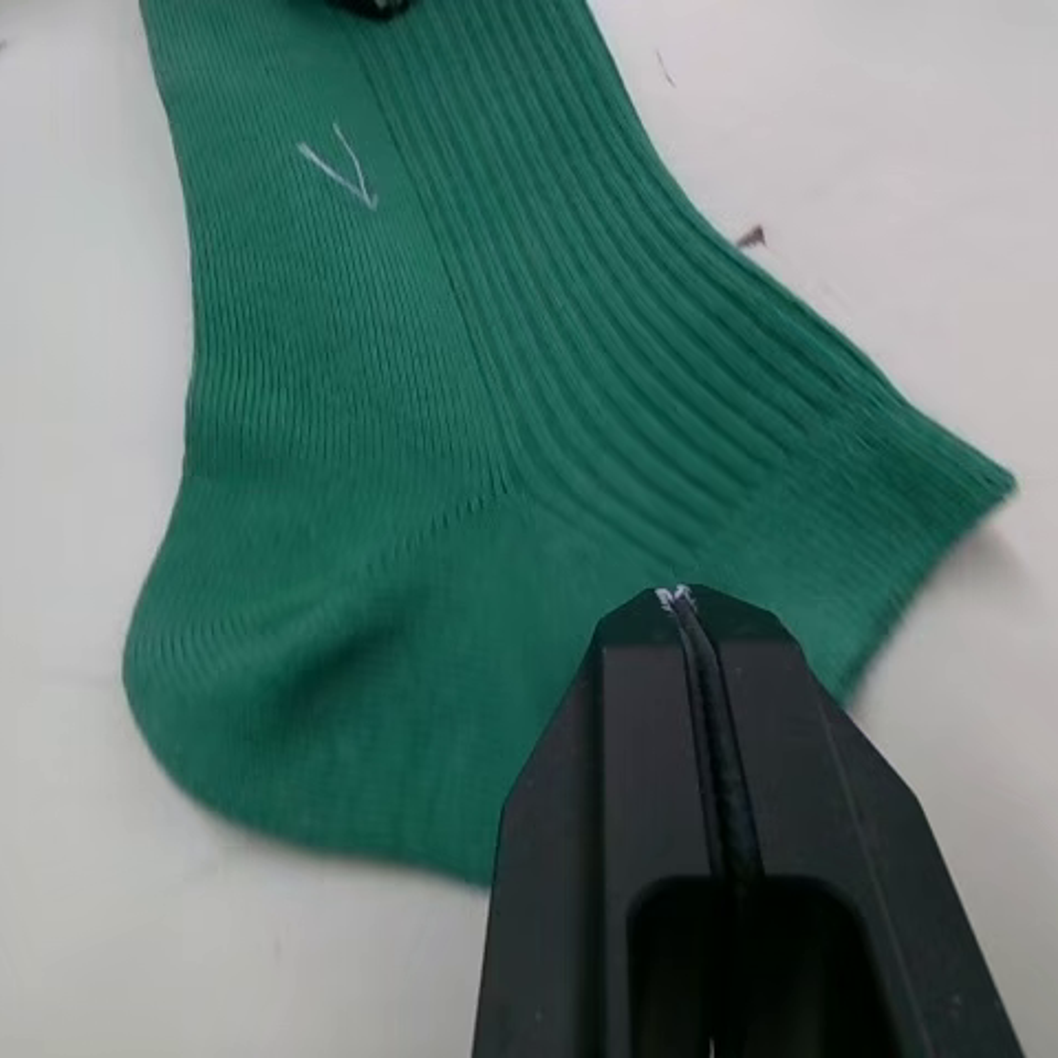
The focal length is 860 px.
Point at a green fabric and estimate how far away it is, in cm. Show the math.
Position in the image: (501, 397)
Edges: (187, 431), (974, 452)
Size in pixels = sqrt((974 - 187)**2 + (452 - 431)**2) = 787 px
True size ~ 10.1 cm
Distance = focal length * true size / size in pixels = 860 * 10.1 / 787 = 11.0 cm
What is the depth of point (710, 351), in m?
0.119
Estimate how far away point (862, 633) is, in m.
0.098
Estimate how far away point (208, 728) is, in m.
0.092
